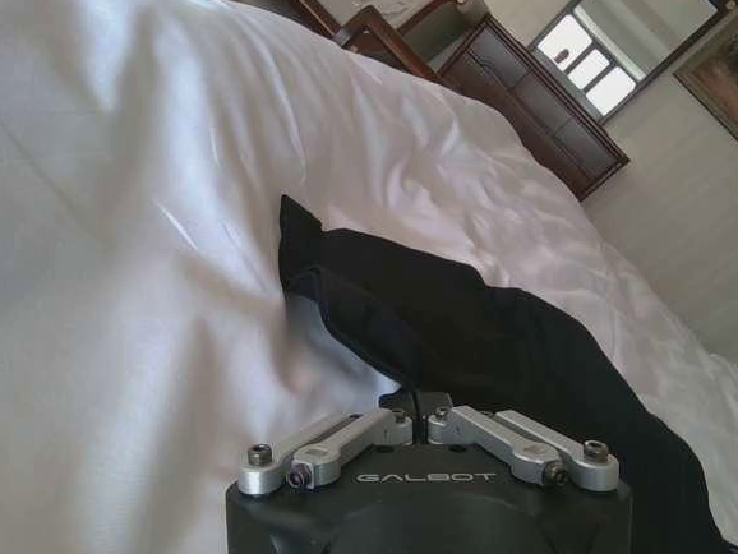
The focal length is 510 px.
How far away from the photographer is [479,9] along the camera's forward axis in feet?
8.875

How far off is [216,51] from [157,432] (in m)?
0.186

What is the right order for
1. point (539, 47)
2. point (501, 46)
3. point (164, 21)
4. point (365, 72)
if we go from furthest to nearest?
point (539, 47) → point (501, 46) → point (365, 72) → point (164, 21)

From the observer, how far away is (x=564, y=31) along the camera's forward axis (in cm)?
303.3

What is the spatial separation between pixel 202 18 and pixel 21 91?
0.120 meters

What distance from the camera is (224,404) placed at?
0.173 m

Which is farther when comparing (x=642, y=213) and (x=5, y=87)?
(x=642, y=213)

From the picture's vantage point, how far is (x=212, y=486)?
150 millimetres

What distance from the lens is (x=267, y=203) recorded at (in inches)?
10.26

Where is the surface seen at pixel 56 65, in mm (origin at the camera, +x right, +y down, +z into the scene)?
(-106, -72, 174)

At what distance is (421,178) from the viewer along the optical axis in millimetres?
521

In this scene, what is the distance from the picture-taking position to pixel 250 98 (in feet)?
0.865

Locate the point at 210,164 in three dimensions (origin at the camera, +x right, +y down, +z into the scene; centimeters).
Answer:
(-7.1, -5.0, 22.7)

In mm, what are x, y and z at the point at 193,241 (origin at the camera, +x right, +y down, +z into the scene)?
(-71, -14, 205)

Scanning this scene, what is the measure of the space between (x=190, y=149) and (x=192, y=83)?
3.4 cm

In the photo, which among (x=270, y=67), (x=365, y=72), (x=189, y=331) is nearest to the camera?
(x=189, y=331)

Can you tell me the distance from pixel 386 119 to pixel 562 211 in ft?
2.323

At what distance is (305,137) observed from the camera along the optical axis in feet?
1.005

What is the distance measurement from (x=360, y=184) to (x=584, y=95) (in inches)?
125.86

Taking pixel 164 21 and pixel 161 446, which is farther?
pixel 164 21

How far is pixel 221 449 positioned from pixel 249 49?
0.215 m

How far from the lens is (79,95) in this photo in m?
0.177

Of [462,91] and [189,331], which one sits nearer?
[189,331]
